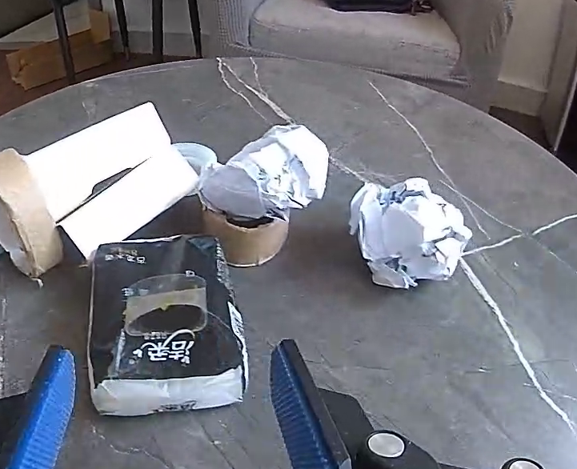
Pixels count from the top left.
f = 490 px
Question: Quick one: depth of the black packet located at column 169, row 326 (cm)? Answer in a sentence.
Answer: The black packet located at column 169, row 326 is at a depth of 16 centimetres.

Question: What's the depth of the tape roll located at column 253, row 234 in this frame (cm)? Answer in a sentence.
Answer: Looking through the camera, the tape roll located at column 253, row 234 is about 22 centimetres away.

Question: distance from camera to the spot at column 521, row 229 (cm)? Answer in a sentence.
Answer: The spot at column 521, row 229 sits 27 centimetres from the camera.

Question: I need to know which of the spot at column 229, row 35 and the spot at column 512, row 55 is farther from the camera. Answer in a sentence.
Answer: Of the spot at column 229, row 35 and the spot at column 512, row 55, the more distant from the viewpoint is the spot at column 512, row 55.

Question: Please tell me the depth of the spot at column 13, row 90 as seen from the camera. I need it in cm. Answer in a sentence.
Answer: The distance from the camera to the spot at column 13, row 90 is 156 centimetres.

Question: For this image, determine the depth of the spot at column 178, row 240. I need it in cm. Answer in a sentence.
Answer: The scene depth at the spot at column 178, row 240 is 20 centimetres.

